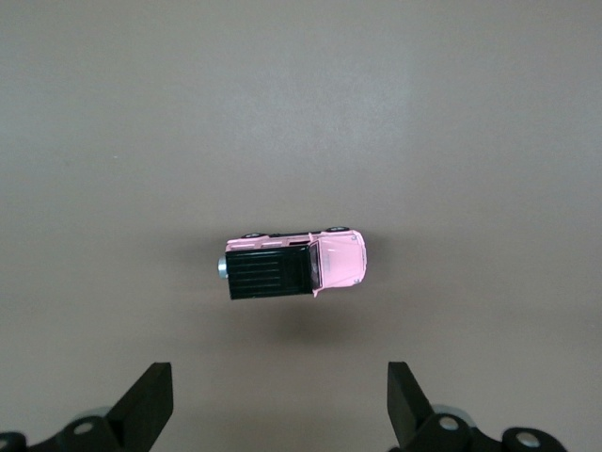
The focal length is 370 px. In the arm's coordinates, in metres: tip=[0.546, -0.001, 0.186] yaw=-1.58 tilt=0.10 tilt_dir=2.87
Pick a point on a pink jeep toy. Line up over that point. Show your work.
Pink jeep toy: pixel (299, 263)
Going straight down, the gripper lands at: (296, 271)
Error right in the picture ≈ 0.003 m
Error up in the picture ≈ 0.007 m
Picture right, in the arm's axes = (cos(yaw), sin(yaw)) = (cos(-1.58), sin(-1.58)) = (-0.009, -1.000)
Picture up, in the arm's axes = (-sin(yaw), cos(yaw)) = (1.000, -0.009)
Move = error right × picture right + error up × picture up = 0.003 × (-0.009, -1.000) + 0.007 × (1.000, -0.009) = (0.007, -0.003) m
New position = tip + move = (0.546, -0.001) + (0.007, -0.003) = (0.553, -0.004) m
Length of the move = √(0.007² + (-0.003)²) = 0.008 m
Lined up before moving (within 0.02 m)? 0.008 < 0.02, so yes
